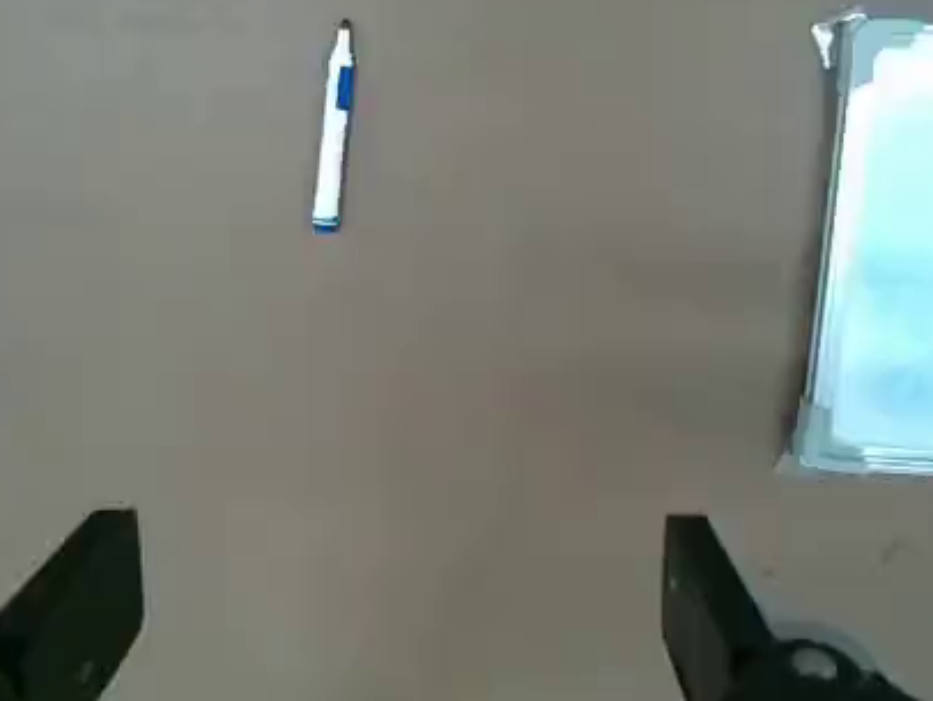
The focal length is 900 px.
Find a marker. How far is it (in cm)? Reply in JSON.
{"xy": [341, 63], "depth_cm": 57.3}
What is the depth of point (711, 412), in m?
0.599
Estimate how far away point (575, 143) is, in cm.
58.1
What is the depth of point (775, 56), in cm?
57.4
